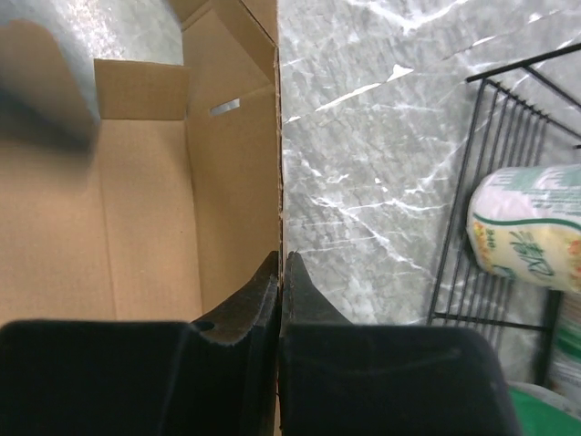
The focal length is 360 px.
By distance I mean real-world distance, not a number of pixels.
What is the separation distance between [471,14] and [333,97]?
0.173 meters

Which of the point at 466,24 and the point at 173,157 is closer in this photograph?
the point at 173,157

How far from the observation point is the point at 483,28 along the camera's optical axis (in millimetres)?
326

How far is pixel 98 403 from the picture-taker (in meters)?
0.030

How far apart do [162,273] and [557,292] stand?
1.366 ft

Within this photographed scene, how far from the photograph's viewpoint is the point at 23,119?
0.184m

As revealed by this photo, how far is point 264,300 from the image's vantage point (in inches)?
3.67

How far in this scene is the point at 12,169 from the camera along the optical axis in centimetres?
18.3

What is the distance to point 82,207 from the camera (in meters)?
0.197

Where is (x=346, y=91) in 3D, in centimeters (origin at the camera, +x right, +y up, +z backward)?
(4.2, 9.4, -26.6)

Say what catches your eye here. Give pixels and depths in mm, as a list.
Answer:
- paper box (135, 201): 208 mm

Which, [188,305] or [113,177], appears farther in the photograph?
[188,305]

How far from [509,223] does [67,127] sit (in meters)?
0.306

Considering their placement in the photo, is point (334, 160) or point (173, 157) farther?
point (334, 160)

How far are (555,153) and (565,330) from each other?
0.627 ft

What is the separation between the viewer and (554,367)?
1.248 ft

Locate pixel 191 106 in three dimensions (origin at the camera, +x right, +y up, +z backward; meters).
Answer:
(-0.057, 0.065, -0.208)

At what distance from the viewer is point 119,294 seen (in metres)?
0.208
